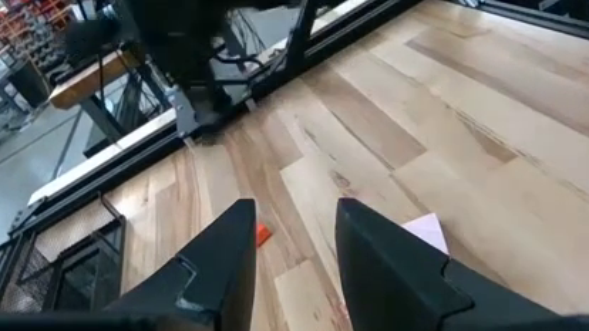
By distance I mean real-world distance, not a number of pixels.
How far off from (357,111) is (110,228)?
34.3cm

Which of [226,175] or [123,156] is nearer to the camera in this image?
[226,175]

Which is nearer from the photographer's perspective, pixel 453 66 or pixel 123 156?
pixel 453 66

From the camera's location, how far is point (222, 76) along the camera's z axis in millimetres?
688

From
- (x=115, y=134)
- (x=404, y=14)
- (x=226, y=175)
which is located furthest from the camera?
(x=115, y=134)

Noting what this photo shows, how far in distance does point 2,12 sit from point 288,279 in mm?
4899

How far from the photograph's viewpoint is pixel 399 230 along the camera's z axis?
0.088m

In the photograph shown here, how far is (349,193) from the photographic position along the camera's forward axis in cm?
43.5

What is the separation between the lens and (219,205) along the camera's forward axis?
1.707 ft

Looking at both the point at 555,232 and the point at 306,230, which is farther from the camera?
the point at 306,230

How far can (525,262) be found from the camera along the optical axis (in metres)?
0.307

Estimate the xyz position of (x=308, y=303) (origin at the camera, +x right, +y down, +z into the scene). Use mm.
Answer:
(9, 105, 360)

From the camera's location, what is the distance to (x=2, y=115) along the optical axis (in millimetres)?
4479

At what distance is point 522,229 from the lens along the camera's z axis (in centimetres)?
32.6

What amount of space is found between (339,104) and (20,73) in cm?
481.6

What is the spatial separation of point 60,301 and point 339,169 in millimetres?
325

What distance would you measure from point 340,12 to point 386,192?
16.51 inches

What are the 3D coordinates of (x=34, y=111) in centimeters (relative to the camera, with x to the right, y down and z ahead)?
(-285.2, -59.1, 482.3)

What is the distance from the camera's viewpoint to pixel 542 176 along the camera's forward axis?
35.0 cm

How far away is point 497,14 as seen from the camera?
0.547 m

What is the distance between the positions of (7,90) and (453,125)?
198.92 inches

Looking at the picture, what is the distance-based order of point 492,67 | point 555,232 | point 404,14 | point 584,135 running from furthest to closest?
point 404,14, point 492,67, point 584,135, point 555,232

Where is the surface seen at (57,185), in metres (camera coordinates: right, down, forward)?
(-0.408, 0.034, 0.765)
